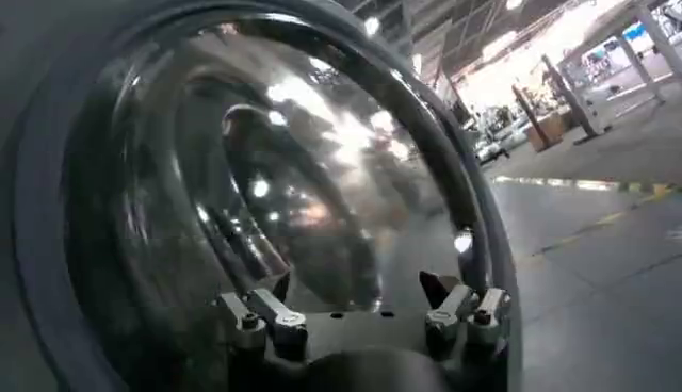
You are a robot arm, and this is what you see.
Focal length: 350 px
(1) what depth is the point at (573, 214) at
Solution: 173 centimeters.
